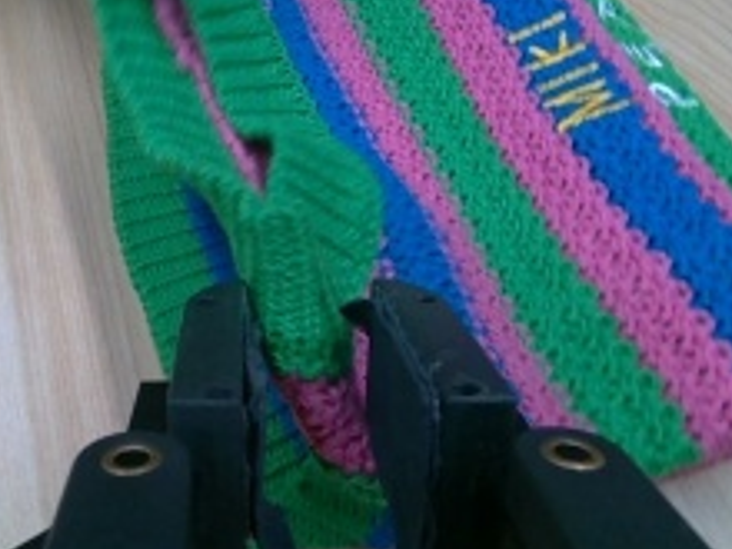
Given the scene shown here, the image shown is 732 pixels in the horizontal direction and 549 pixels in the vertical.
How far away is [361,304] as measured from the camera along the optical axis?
0.108 m

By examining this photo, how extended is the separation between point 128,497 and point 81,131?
136 millimetres

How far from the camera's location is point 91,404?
138 mm

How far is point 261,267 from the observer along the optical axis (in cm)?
11.4

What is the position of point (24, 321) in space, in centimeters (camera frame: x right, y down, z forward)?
(-7.3, 1.0, 14.5)

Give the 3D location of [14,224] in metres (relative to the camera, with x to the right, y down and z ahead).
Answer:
(-0.081, -0.012, 0.157)

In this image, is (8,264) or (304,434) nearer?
(304,434)

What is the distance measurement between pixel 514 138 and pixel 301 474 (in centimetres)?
9.6

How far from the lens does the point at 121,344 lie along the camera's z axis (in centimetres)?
14.5

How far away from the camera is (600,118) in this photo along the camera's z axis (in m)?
0.170

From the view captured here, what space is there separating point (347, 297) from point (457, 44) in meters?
0.093

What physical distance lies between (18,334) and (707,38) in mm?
198

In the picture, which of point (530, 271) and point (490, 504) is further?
point (530, 271)

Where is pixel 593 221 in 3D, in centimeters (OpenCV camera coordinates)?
(4.6, -1.1, 15.7)

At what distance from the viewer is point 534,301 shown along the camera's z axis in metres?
0.141

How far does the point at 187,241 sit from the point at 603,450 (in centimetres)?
9.4

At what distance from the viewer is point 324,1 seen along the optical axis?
0.188 m

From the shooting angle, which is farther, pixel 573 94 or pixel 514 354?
pixel 573 94

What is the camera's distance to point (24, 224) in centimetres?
15.7

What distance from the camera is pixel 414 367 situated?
0.270 ft

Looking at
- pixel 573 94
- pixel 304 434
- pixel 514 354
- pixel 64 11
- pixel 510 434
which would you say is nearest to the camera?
pixel 510 434

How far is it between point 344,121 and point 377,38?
0.028 m

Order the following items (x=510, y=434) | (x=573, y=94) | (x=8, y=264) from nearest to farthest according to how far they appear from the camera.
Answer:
(x=510, y=434) < (x=8, y=264) < (x=573, y=94)
